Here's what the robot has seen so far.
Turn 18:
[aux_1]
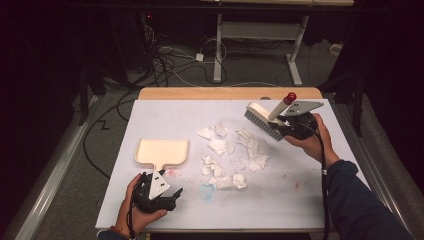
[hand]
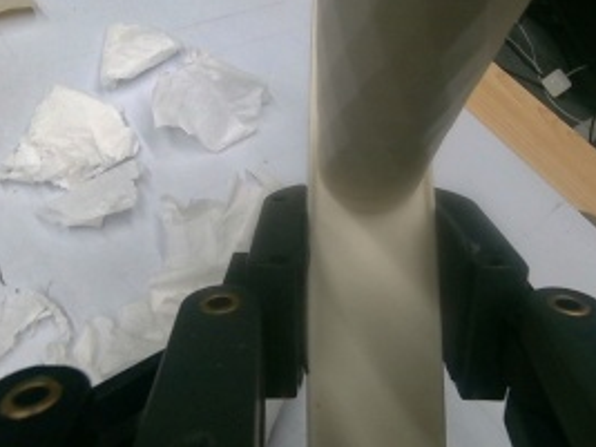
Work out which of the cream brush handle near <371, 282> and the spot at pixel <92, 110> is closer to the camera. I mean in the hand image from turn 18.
the cream brush handle near <371, 282>
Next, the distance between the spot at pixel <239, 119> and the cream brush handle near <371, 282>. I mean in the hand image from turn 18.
approximately 21.6 cm
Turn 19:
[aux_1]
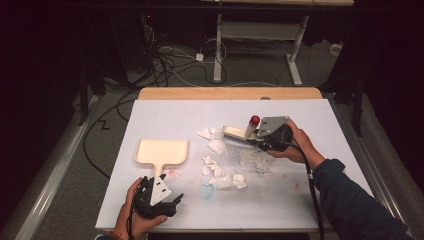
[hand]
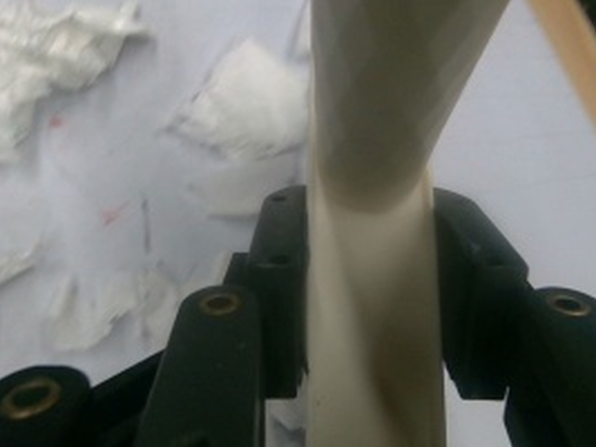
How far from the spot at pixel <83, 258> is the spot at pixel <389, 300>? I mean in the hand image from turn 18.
approximately 17.7 cm
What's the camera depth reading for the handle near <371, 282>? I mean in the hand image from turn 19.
approximately 8.9 cm
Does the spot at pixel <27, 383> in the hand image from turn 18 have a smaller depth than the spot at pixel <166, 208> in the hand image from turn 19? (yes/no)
yes
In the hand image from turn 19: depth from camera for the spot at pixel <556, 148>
approximately 28.9 cm
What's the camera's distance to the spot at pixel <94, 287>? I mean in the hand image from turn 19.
approximately 17.4 cm
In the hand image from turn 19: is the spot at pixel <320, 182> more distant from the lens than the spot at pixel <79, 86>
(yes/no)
no
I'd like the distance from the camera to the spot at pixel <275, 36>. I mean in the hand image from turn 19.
approximately 24.6 cm
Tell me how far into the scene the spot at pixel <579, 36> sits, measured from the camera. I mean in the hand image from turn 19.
approximately 37.7 cm
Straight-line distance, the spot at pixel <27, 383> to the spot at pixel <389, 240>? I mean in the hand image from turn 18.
approximately 6.2 cm
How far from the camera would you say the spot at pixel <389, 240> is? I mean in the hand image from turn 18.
approximately 9.2 cm
